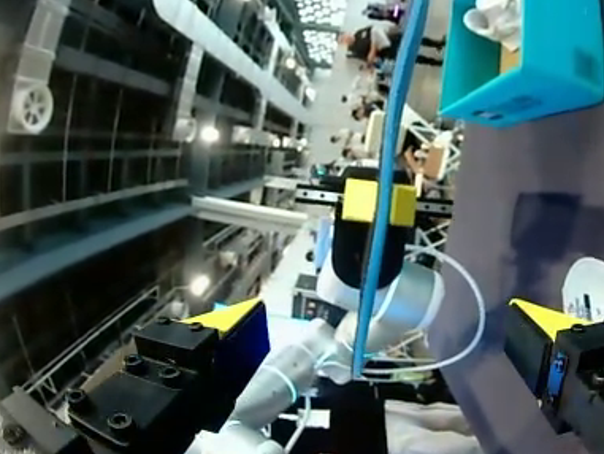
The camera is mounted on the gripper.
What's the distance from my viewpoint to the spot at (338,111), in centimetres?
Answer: 713.9 centimetres
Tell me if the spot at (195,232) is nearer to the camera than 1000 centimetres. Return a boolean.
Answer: True
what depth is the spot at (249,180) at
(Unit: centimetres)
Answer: 806.7 centimetres
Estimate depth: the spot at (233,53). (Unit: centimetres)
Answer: 638.1 centimetres
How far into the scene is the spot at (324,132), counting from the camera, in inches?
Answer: 287.7 inches
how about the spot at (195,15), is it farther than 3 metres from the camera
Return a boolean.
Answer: True
